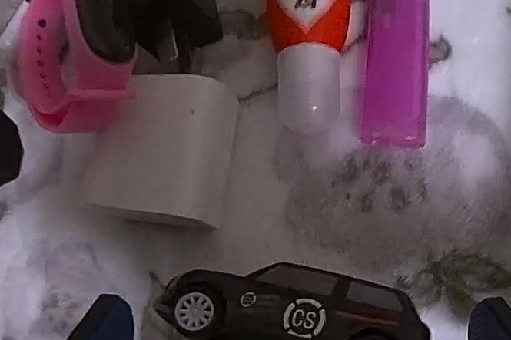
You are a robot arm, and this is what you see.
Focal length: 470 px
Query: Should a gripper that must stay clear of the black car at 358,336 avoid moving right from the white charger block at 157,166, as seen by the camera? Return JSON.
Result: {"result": "yes"}
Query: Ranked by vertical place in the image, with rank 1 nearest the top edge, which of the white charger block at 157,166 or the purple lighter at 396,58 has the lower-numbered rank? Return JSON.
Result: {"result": "the purple lighter"}
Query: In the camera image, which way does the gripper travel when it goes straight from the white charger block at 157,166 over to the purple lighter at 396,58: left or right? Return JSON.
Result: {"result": "right"}
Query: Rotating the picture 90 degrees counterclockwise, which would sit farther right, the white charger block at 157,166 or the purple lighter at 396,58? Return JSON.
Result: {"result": "the white charger block"}
